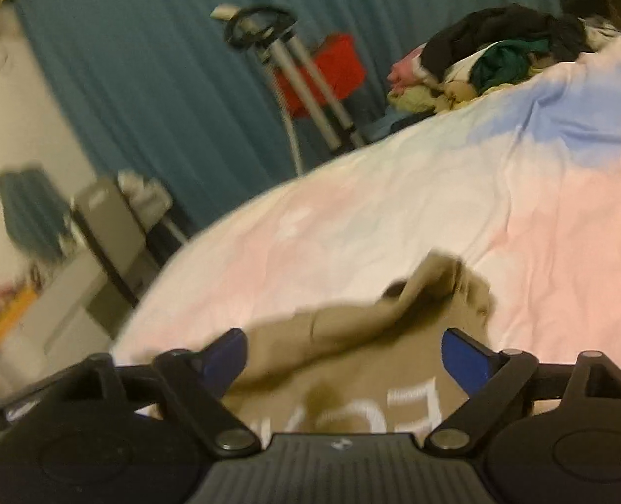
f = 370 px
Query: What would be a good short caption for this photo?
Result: Gripper over a brown shirt on a bed
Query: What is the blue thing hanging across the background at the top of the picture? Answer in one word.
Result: Curtain
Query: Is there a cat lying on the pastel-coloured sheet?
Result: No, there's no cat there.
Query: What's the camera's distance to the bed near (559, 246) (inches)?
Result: Its depth is about 9.1 inches.
